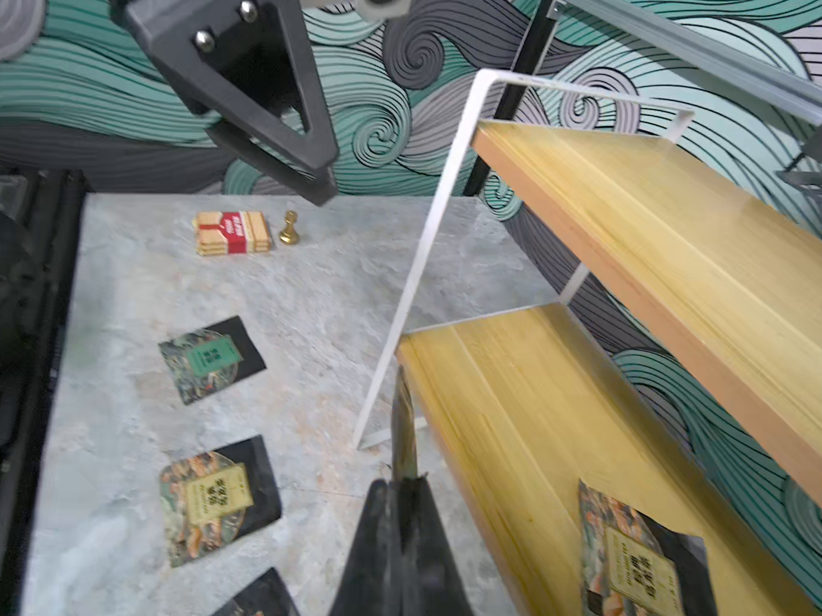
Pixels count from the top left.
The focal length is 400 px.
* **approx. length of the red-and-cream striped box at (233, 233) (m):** 0.096
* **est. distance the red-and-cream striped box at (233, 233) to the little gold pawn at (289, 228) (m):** 0.077
